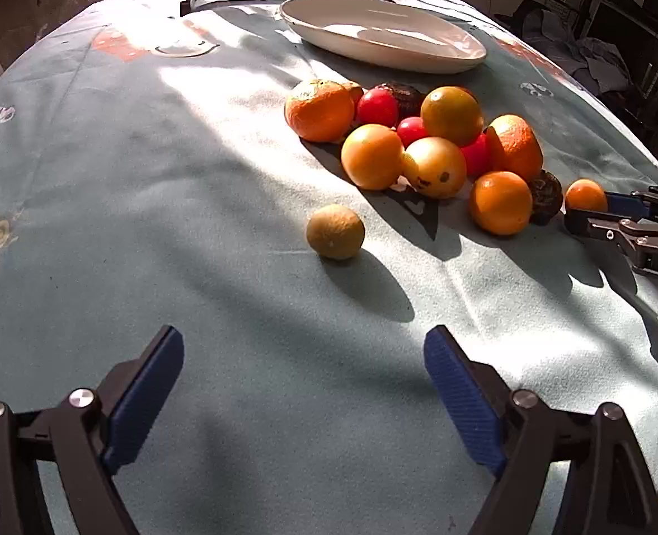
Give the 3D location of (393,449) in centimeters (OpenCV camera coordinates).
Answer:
(2.5, 6.9, 11.7)

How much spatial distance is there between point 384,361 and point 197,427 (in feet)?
0.258

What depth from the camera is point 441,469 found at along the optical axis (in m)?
0.111

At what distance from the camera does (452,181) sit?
0.185 meters

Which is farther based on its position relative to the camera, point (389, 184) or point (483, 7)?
point (483, 7)

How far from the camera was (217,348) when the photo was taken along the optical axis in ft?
0.435

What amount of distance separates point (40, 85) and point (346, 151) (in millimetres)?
331

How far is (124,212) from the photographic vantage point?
164 mm

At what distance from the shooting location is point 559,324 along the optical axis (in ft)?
0.511

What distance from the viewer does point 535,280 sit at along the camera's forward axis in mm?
172

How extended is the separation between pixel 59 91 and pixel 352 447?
0.366 meters

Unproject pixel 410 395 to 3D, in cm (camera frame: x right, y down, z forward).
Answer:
(3.3, 5.2, 13.0)

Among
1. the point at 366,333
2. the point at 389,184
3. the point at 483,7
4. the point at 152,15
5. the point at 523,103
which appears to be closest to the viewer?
the point at 366,333

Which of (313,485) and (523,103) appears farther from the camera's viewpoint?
(523,103)

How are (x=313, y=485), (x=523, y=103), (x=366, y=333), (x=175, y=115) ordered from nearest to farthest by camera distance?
1. (x=313, y=485)
2. (x=366, y=333)
3. (x=175, y=115)
4. (x=523, y=103)

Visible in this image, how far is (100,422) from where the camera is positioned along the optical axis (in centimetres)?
6.1

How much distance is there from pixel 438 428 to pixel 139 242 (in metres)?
0.163

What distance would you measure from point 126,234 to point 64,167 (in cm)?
9.0

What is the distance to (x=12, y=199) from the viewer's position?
15.3cm

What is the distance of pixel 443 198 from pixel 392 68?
18.1 centimetres

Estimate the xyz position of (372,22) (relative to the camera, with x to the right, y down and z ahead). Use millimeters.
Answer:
(68, -339, 390)

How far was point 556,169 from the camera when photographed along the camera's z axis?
24.0cm

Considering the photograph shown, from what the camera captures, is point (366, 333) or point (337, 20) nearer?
point (366, 333)
